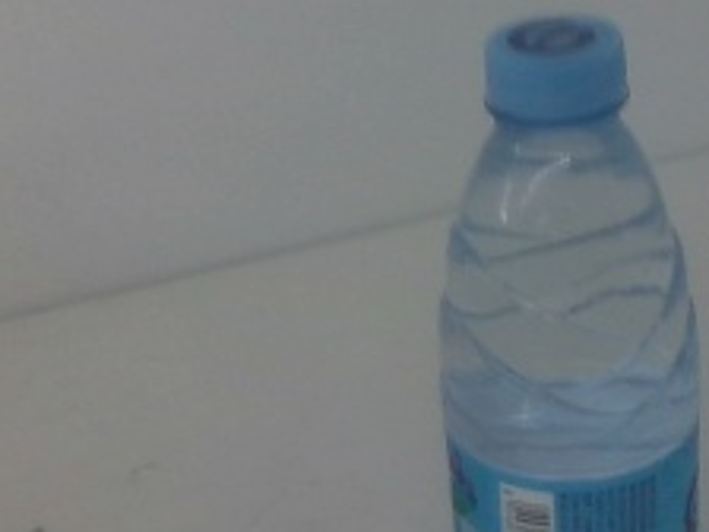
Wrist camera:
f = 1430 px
How do point column 523, row 381 and point column 365, row 448 compare, which is closer to the camera?
Answer:
point column 523, row 381
How do point column 599, row 299 and point column 390, row 514 compare, which is closer to the camera?
Answer:
point column 599, row 299
How do point column 621, row 527 and point column 245, row 381 compare, which is closer to the camera?
Answer:
point column 621, row 527
Check: point column 286, row 52 nearer than 31 cm to camera? Return a boolean.
Answer:
false
How far apart, point to point, are point column 365, row 448 and point column 245, row 381 in cm? Round it. Number only.
Answer:
6
How much is the distance from point column 621, row 527 to point column 286, row 52 in cm? Round it. Number only.
Answer:
26
